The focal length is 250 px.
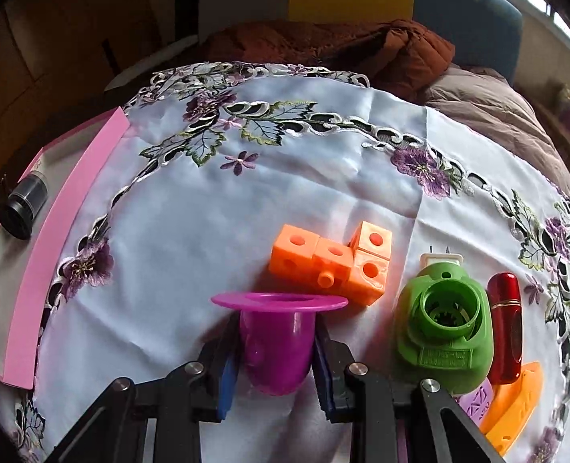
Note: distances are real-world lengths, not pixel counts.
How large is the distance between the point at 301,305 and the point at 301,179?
0.10 meters

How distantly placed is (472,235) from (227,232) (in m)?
0.17

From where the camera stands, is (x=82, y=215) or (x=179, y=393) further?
(x=82, y=215)

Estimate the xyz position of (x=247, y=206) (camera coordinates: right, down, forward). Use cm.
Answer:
(-2.3, -1.6, 15.5)

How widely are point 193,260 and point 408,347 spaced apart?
119mm

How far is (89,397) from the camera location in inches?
3.28

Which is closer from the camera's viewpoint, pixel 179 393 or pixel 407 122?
pixel 179 393

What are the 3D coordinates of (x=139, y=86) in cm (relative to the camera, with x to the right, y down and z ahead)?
(-24.9, -26.5, 32.2)

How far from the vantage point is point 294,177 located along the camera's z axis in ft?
0.55

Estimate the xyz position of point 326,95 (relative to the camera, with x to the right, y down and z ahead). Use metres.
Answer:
(0.047, -0.153, 0.242)

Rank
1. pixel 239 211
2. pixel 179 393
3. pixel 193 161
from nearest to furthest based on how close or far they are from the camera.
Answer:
1. pixel 179 393
2. pixel 239 211
3. pixel 193 161

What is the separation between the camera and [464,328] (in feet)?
0.22

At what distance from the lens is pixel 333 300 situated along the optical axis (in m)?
0.10

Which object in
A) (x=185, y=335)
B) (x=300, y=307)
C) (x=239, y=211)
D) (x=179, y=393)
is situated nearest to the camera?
(x=179, y=393)

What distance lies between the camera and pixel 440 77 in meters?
0.36

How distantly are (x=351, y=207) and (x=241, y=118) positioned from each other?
136 mm

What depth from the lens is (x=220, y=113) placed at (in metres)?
0.22

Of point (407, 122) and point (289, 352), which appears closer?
point (289, 352)

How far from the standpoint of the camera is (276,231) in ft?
0.48

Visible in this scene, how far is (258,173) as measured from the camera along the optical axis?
6.74 inches

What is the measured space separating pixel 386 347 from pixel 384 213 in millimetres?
84

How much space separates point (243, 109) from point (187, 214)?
0.442 feet

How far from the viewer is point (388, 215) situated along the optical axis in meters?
0.15
